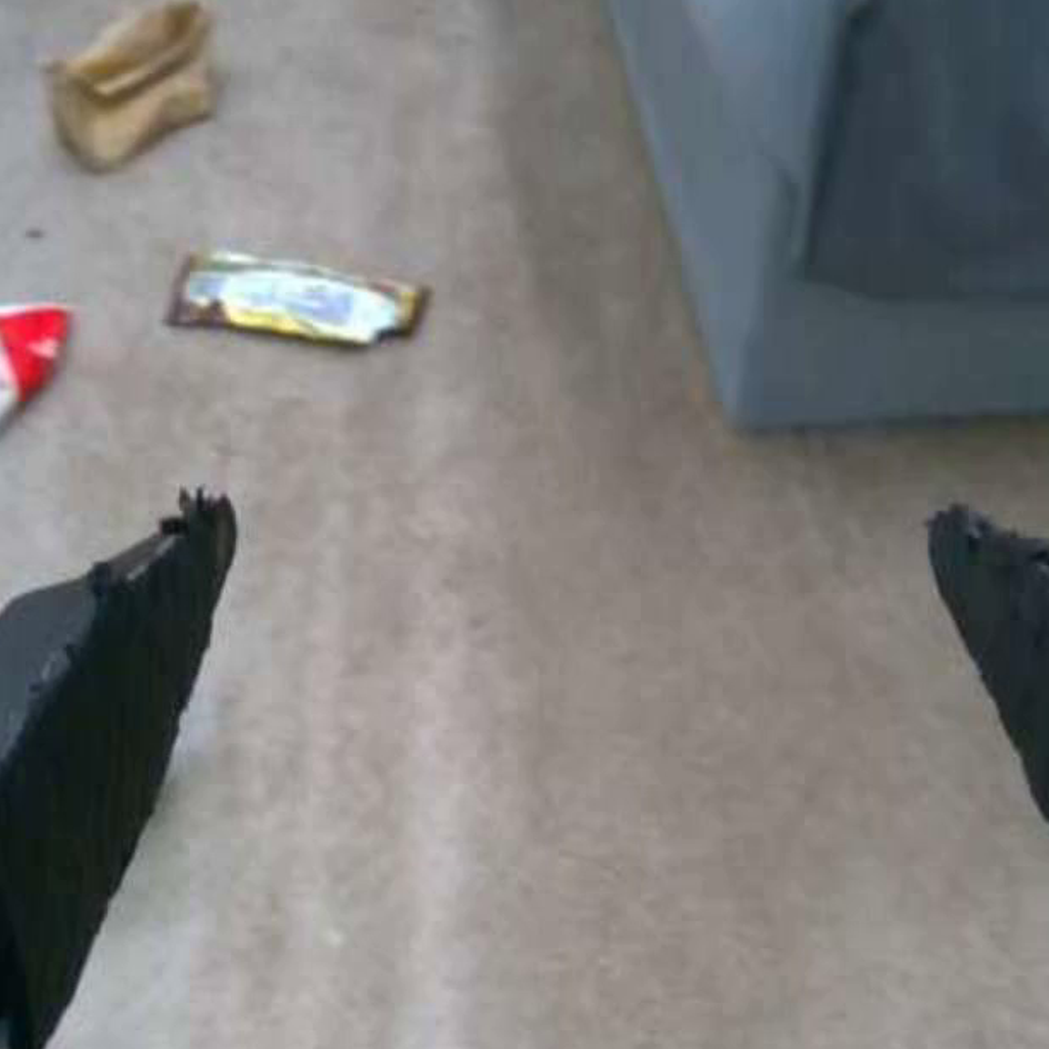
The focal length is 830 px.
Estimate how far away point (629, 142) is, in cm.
82.1
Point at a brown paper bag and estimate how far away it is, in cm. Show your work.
Position in the image: (139, 82)
Opposite edges: (57, 126), (207, 43)
Size in the image = sqrt((207 - 57)^2 + (126 - 43)^2) = 171 px
Physical size: about 16.1 cm
Depth = focal length * physical size / size in the image = 830 * 16.1 / 171 = 78.1 cm
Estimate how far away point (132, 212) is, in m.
0.764
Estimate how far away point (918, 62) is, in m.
0.392
